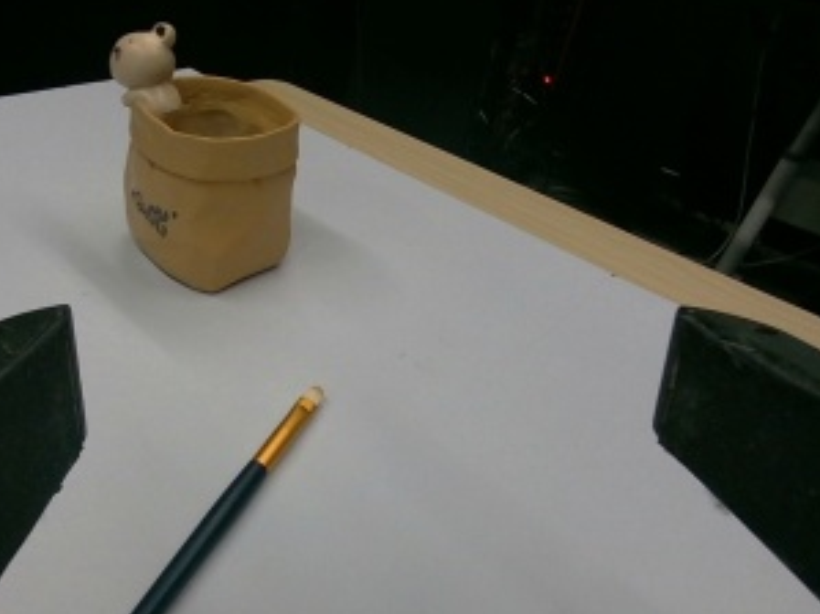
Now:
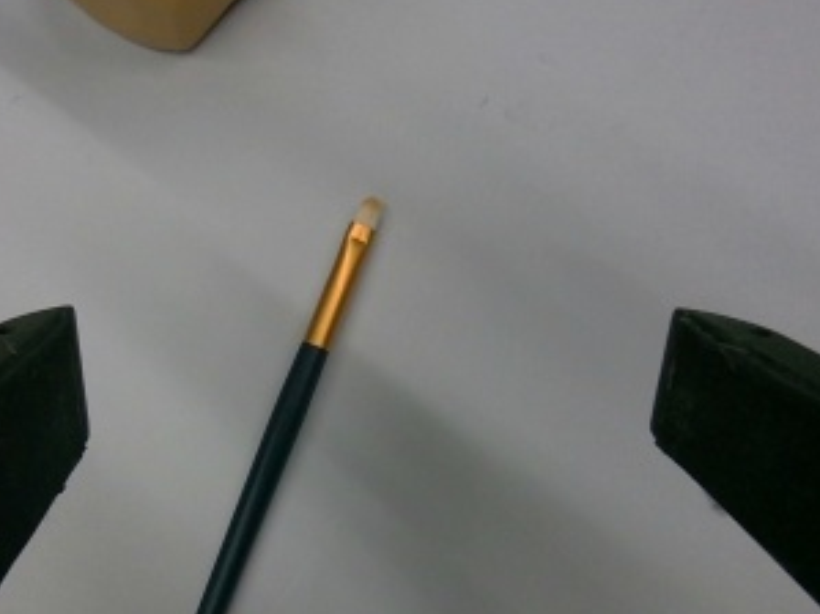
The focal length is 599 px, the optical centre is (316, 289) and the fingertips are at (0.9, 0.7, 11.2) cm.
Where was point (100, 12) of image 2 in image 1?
[164, 259]
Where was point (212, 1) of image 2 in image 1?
[240, 266]
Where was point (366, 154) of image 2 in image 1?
[318, 366]
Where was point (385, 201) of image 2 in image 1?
[326, 393]
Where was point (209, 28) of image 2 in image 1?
[232, 283]
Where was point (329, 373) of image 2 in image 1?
[267, 484]
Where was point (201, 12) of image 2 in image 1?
[232, 269]
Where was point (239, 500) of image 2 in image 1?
[180, 549]
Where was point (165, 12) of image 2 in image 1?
[212, 259]
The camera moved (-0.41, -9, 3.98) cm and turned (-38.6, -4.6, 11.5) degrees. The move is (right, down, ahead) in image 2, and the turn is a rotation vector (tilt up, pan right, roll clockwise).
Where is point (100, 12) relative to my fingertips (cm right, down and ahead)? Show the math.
Same point in image 1: (164, 259)
Lens distortion: small
With the camera's turn undone = (164, 259) rotated by (38.6, 4.6, -11.5) degrees = (125, -188)
Shift in y = -188 - 12 = -200 px
Pixels from centre = -188 - 289 = -477 px
Depth = (focal length * move down - pixels from centre * move ahead) / shift = (599 * (-9) - (-477) * 3.98) / (-200) = (-5391 - (-1898.46)) / (-200) = -3492.54 / (-200) = 17.5 cm
Right of the camera = (x - centre x) * depth / focal length = (100 - 316) * 17.5 / 599 = -6.3 cm
Down from the camera = (y - centre y) * depth / focal length = (12 - 289) * 17.5 / 599 = -8.1 cm
Offset = (right, down, depth) - fingertips = (-6.3, -8.1, 17.5) - (0.9, 0.7, 11.2) = (-7.2, -8.8, 6.3) cm
Between the fingers? no
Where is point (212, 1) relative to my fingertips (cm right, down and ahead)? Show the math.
Same point in image 1: (240, 266)
Lens distortion: small
With the camera's turn undone = (240, 266) rotated by (38.6, 4.6, -11.5) degrees = (221, -203)
Shift in y = -203 - 1 = -204 px
Pixels from centre = -203 - 289 = -492 px
Depth = (focal length * move down - pixels from centre * move ahead) / shift = (599 * (-9) - (-492) * 3.98) / (-204) = (-5391 - (-1958.16)) / (-204) = -3432.84 / (-204) = 16.8 cm
Right of the camera = (x - centre x) * depth / focal length = (212 - 316) * 16.8 / 599 = -2.9 cm
Down from the camera = (y - centre y) * depth / focal length = (1 - 289) * 16.8 / 599 = -8.1 cm
Offset = (right, down, depth) - fingertips = (-2.9, -8.1, 16.8) - (0.9, 0.7, 11.2) = (-3.8, -8.8, 5.6) cm
Between the fingers? no
